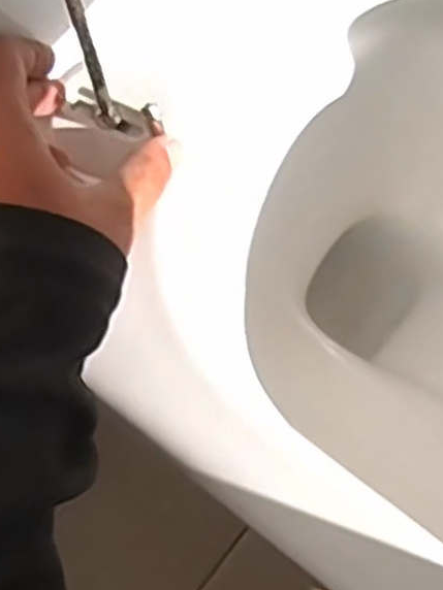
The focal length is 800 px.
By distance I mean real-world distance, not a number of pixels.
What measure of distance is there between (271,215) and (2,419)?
0.947ft

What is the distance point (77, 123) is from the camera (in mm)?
368

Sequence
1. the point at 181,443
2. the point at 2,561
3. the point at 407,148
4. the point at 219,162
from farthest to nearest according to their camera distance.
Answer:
the point at 407,148, the point at 219,162, the point at 181,443, the point at 2,561

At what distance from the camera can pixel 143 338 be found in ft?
1.100

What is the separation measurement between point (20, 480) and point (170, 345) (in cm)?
10.9

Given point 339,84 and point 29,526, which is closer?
point 29,526

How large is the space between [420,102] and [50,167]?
0.936 feet

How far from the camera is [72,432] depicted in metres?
0.264

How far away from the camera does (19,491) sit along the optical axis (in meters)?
0.243

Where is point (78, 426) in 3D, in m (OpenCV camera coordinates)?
(-0.047, 0.044, 0.267)

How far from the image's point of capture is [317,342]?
1.673ft

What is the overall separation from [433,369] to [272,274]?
131 millimetres

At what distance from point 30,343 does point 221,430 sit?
10.1 cm

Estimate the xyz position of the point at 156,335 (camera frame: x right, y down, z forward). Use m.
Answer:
(-0.027, 0.017, 0.339)

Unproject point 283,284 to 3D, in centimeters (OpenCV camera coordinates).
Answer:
(3.9, -0.7, 50.6)

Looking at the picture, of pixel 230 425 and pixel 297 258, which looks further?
pixel 297 258

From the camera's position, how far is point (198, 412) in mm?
331

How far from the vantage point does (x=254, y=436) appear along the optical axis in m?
0.331

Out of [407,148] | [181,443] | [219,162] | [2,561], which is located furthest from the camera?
[407,148]

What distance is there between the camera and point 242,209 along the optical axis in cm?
44.5

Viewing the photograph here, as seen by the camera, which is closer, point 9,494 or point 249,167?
point 9,494

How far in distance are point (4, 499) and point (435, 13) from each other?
359 millimetres

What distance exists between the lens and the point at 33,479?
0.248 metres
